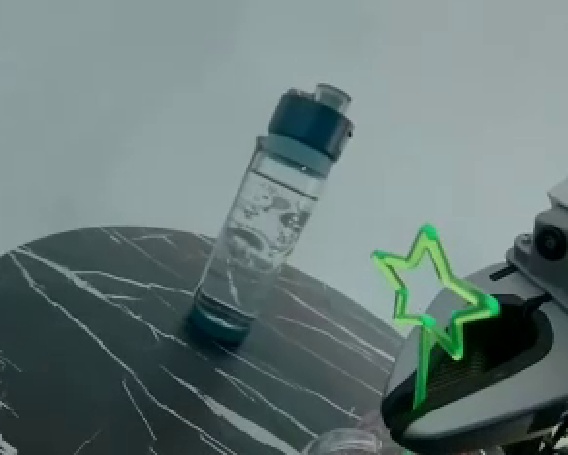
Prompt: For this image, determine the depth of the point at column 189, row 237. I need it in cm. Say it as you would aloud.
Response: fifty-eight centimetres

Prompt: How far do you reckon the point at column 278, row 84 is from the point at column 332, row 366 in cm? Say it as you would aloud.
Response: sixty-two centimetres

Prompt: Would the point at column 367, row 244 be farther from the viewpoint than the point at column 223, row 440?
Response: yes

Prompt: How much distance separates the camera from the point at column 220, row 446 in cm? Say it as you would aloud.
Response: sixteen centimetres

Prompt: depth from camera for the point at column 332, row 366
I need it in cm. Say it as you would aloud.
Response: thirty-five centimetres

Prompt: Tell me if the point at column 278, row 84 is beyond 200 centimetres from the camera.
Response: no

